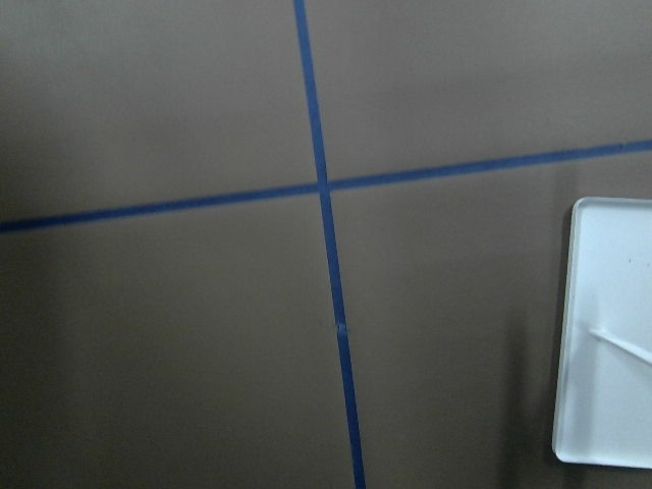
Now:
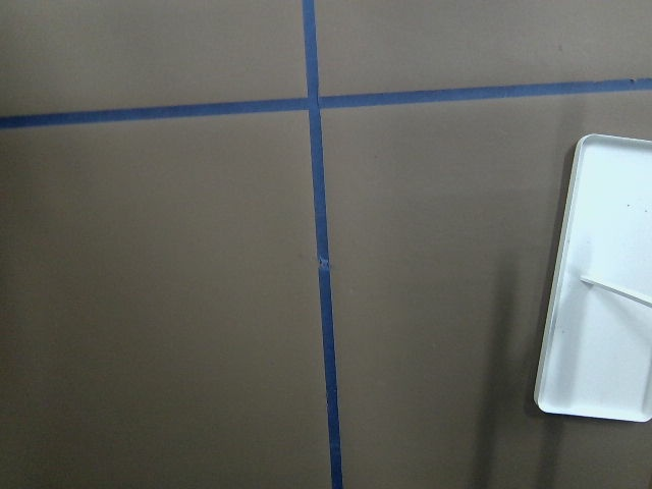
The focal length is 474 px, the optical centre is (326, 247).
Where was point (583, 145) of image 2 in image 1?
[579, 207]
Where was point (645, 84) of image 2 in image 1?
[634, 145]
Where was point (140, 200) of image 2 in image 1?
[175, 281]
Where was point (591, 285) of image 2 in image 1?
[600, 338]
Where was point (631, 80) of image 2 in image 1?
[620, 144]
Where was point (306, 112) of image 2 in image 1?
[317, 195]
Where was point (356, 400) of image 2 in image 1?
[380, 456]
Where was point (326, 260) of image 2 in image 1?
[343, 325]
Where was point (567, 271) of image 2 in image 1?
[575, 325]
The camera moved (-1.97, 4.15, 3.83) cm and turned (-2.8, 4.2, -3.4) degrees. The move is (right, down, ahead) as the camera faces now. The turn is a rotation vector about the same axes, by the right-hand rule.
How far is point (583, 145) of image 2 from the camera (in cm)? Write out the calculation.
Match in image 1: (579, 207)
Lens distortion: small
With the camera's turn undone = (579, 207) rotated by (2.8, -4.2, 3.4) degrees = (539, 199)
Parallax in y = 199 − 145 = 54 px
Pixels from centre = 199 − 247 = -48 px
Depth = (focal length × move down − pixels from centre × move ahead) ÷ parallax = (474 × 4.15 − (-48) × 3.83) ÷ 54 = (1967.1 − (-183.84)) ÷ 54 = 2150.94 ÷ 54 = 39.8 cm
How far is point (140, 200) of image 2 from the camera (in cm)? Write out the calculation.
Match in image 1: (175, 281)
Lens distortion: small
With the camera's turn undone = (175, 281) rotated by (2.8, -4.2, 3.4) degrees = (135, 248)
Parallax in y = 248 − 200 = 48 px
Pixels from centre = 248 − 247 = 1 px
Depth = (focal length × move down − pixels from centre × move ahead) ÷ parallax = (474 × 4.15 − 1 × 3.83) ÷ 48 = (1967.1 − 3.83) ÷ 48 = 1963.27 ÷ 48 = 40.9 cm
